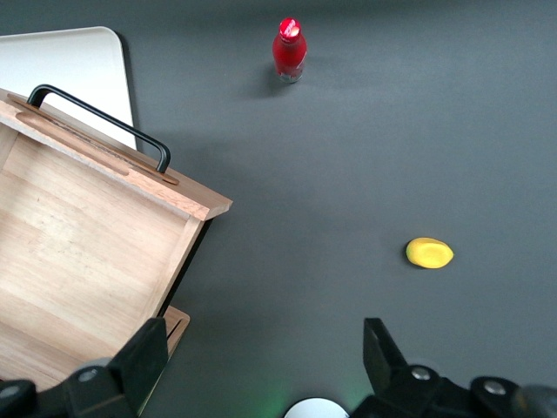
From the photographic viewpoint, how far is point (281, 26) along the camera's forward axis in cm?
43.1

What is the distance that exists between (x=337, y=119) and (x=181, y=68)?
0.995ft

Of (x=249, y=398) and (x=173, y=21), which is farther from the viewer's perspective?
(x=249, y=398)

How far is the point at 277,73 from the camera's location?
1.976ft

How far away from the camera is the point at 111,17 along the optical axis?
60.6 cm

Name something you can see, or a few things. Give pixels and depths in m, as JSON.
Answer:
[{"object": "drawer", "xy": [78, 260], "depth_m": 0.451}]

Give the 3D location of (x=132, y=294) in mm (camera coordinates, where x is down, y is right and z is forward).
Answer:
(117, -204, 454)

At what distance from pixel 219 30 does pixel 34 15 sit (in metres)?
0.34

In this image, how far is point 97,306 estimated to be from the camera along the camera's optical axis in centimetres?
45.7

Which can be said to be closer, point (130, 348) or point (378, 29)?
point (130, 348)

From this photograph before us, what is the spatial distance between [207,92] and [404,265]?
50.2 centimetres

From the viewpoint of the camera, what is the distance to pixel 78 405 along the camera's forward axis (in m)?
0.08

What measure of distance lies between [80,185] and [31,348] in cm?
22.6

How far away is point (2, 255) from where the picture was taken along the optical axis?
1.474ft

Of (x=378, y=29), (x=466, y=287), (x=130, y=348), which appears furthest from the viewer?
(x=466, y=287)

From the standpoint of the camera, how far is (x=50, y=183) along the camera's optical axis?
439 millimetres

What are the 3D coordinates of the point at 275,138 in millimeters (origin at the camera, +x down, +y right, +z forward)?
(-134, -14, 631)

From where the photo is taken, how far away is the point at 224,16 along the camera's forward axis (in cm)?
60.4
